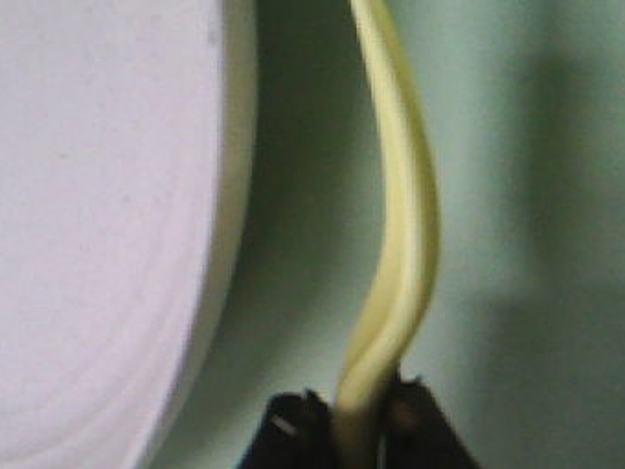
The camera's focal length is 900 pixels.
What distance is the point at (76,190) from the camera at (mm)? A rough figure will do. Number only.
183
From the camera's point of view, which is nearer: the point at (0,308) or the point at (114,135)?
point at (114,135)
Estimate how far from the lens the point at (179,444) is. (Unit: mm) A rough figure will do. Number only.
179
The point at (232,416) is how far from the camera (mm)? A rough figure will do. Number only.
171
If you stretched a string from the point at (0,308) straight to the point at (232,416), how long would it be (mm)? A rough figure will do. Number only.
64
